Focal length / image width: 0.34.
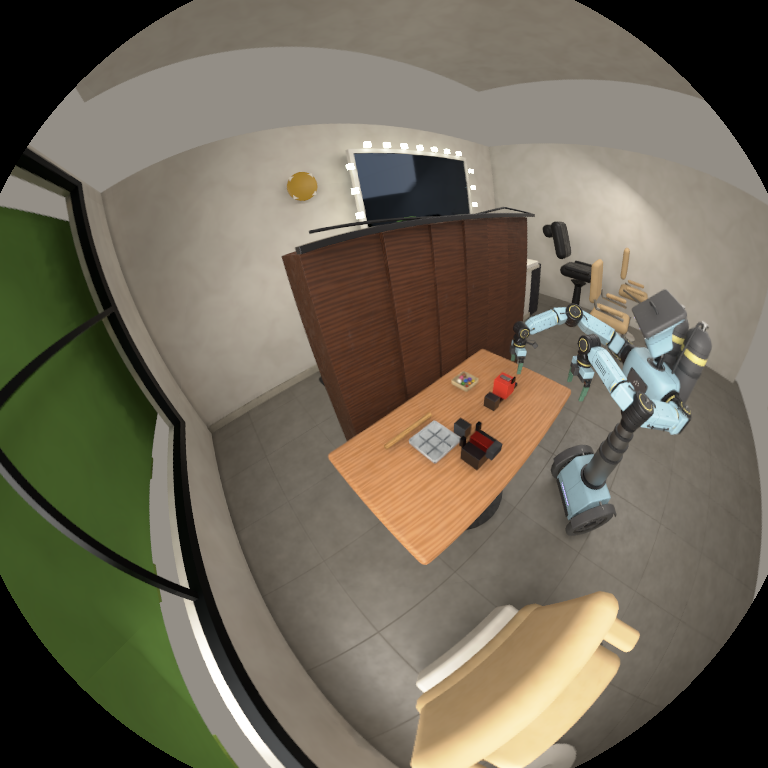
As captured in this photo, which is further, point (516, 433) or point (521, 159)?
point (521, 159)

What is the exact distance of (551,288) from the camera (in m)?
4.038

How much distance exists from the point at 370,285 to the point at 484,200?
14.462 feet

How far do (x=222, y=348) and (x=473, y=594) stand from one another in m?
3.050

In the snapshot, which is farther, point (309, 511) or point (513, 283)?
point (513, 283)

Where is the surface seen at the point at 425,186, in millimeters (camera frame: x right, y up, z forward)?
(561, 2671, 2754)

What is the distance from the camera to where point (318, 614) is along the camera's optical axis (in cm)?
111.0

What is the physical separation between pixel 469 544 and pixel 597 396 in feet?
6.677

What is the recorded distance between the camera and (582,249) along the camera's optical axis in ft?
10.194

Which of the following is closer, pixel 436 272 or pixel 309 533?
pixel 436 272

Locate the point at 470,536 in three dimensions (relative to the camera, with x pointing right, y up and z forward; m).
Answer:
(0.561, -0.988, 1.410)

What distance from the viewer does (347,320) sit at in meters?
1.168

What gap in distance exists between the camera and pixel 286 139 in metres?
1.695

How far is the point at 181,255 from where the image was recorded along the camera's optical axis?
1.700 metres

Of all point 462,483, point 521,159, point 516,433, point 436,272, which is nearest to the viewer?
point 462,483

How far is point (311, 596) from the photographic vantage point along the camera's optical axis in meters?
1.212

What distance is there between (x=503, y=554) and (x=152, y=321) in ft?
11.437

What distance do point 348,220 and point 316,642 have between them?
3848mm

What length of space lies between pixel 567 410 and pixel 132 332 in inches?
155.43

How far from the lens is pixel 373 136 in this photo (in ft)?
7.114

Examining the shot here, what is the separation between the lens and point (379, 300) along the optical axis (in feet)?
4.032

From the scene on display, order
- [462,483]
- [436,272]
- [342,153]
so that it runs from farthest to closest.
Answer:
[342,153] > [436,272] > [462,483]

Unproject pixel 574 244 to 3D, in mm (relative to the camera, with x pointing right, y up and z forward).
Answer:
(3326, 2436, 3181)
